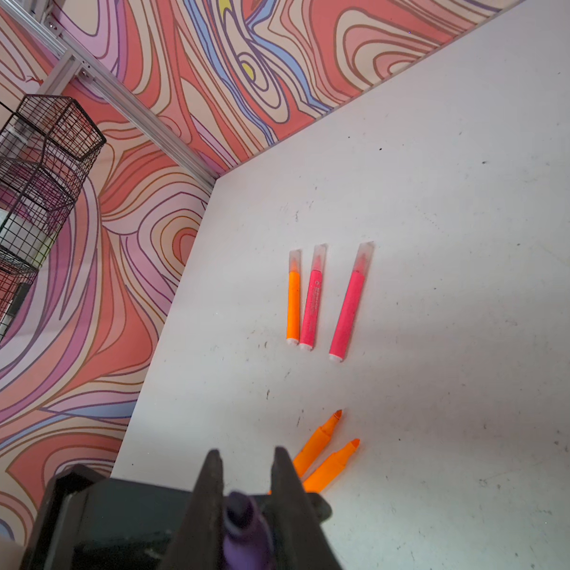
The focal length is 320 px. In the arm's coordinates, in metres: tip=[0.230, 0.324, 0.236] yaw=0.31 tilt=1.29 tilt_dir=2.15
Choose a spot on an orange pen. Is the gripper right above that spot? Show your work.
Orange pen: at (326, 473)
Where the gripper would land: (471, 536)
Error right in the image ~ -0.101 m
Error up in the image ~ 0.049 m
Image right, in the arm's axes = (cos(yaw), sin(yaw)) = (cos(0.31), sin(0.31)) = (0.952, 0.305)
Image up, in the arm's axes = (-sin(yaw), cos(yaw)) = (-0.305, 0.952)
Move = error right * image right + error up * image up = -0.101 * (0.952, 0.305) + 0.049 * (-0.305, 0.952) = (-0.111, 0.016) m
Target = tip + move = (0.230, 0.324) + (-0.111, 0.016) = (0.119, 0.340) m
Distance to move = sqrt((-0.111)**2 + 0.016**2) = 0.112 m
Lined up (within 0.02 m)? 0.112 >= 0.02, so no
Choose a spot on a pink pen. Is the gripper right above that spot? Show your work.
Pink pen: at (364, 254)
Where the gripper would land: (471, 536)
Error right in the image ~ -0.006 m
Error up in the image ~ 0.255 m
Image right, in the arm's axes = (cos(yaw), sin(yaw)) = (cos(0.31), sin(0.31)) = (0.952, 0.305)
Image up, in the arm's axes = (-sin(yaw), cos(yaw)) = (-0.305, 0.952)
Move = error right * image right + error up * image up = -0.006 * (0.952, 0.305) + 0.255 * (-0.305, 0.952) = (-0.083, 0.241) m
Target = tip + move = (0.230, 0.324) + (-0.083, 0.241) = (0.147, 0.565) m
Distance to move = sqrt((-0.083)**2 + 0.241**2) = 0.255 m
Lined up (within 0.02 m)? 0.255 >= 0.02, so no
